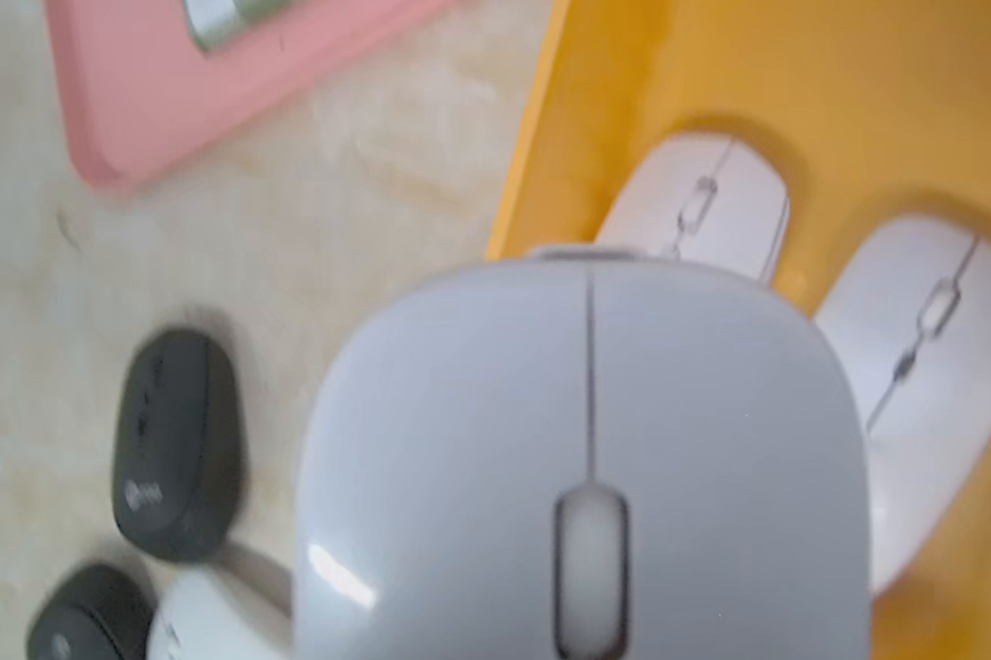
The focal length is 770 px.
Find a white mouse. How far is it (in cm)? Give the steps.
Pixel: (701, 203)
Opposite edges: (628, 181), (787, 219)
Span in the image = √((787 - 628)² + (219 - 181)²) = 163 px
Actual span ≈ 5.2 cm
Depth = focal length · actual span / span in the image = 770 · 5.2 / 163 = 24.6 cm
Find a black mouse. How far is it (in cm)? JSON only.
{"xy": [176, 460], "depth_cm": 31.5}
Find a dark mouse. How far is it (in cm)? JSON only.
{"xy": [93, 622], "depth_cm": 32.7}
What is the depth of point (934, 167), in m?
0.236
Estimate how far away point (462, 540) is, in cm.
6.9
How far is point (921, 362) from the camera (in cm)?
21.2
